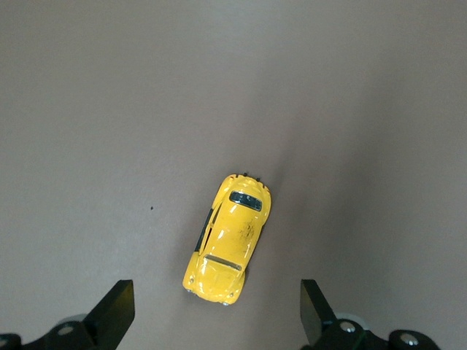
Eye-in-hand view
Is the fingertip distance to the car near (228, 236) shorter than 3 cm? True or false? false
